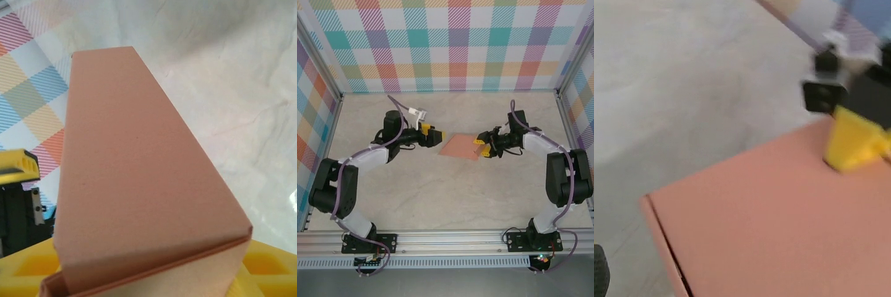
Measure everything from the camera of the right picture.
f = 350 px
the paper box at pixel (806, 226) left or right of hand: right
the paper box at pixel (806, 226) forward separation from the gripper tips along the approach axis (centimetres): 8.2
